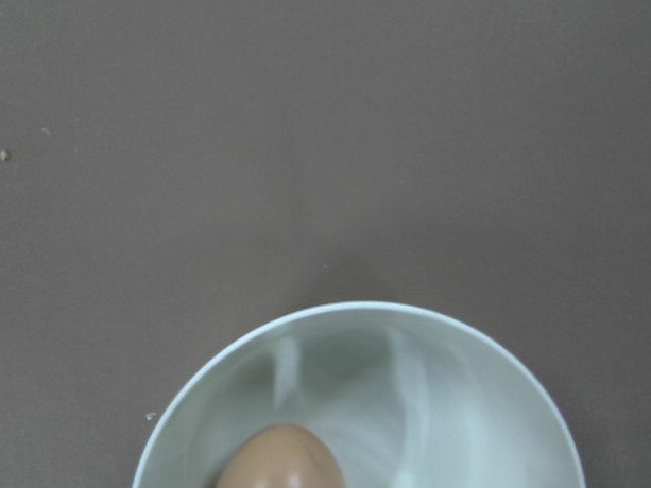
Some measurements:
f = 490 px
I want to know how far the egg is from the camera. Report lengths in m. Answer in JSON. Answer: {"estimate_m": 0.150}
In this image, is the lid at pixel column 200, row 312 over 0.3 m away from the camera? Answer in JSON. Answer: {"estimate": null}
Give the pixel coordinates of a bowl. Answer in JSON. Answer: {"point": [492, 416]}
